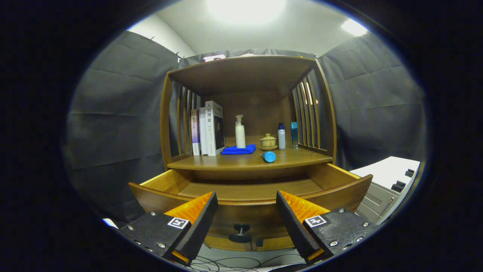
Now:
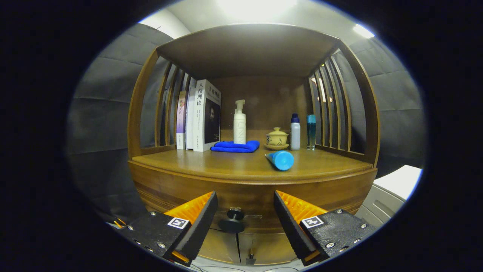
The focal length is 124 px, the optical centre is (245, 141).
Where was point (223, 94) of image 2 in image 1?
[224, 108]
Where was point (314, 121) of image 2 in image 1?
[295, 127]
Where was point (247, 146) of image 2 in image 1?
[247, 149]
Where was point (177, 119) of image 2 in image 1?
[191, 132]
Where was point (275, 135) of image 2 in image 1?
[266, 140]
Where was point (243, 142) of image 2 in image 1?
[244, 146]
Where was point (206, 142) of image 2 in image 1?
[217, 148]
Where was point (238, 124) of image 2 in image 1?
[239, 134]
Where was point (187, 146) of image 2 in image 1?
[202, 153]
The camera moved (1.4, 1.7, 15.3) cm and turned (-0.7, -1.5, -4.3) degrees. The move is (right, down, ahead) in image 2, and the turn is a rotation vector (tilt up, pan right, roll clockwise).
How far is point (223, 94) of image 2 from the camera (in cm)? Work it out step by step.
Match in image 1: (224, 108)
Lens distortion: too large to triangulate
Depth by eye ≈ 52.1 cm
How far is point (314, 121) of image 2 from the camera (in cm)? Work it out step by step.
Match in image 1: (295, 127)
Lens distortion: too large to triangulate
Depth by eye ≈ 39.3 cm
